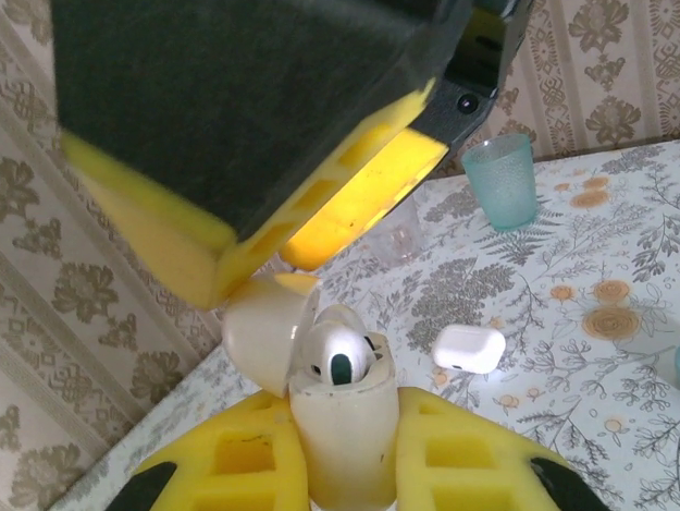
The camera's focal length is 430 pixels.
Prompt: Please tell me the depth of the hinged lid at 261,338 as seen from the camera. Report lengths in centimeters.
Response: I'd estimate 7.5 cm.

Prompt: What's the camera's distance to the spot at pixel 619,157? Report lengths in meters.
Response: Looks like 0.546 m.

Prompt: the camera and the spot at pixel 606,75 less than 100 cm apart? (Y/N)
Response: Y

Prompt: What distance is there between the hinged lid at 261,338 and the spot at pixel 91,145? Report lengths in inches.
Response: Roughly 1.6 in.

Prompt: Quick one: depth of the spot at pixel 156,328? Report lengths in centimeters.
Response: About 53.6 cm from the camera.

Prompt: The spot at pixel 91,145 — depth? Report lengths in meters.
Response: Around 0.063 m.

